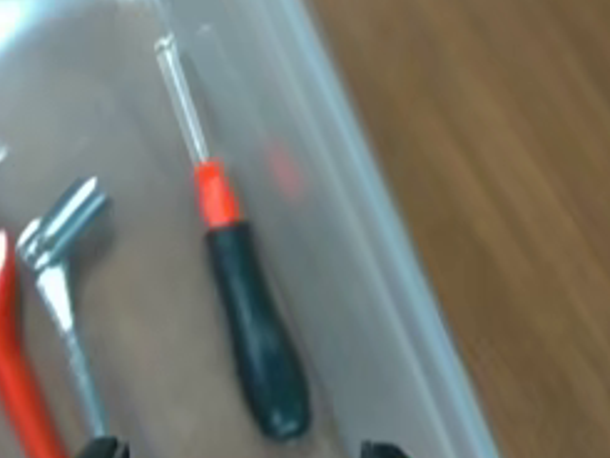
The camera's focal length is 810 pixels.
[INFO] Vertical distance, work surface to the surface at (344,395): 0mm
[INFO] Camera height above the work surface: 296mm
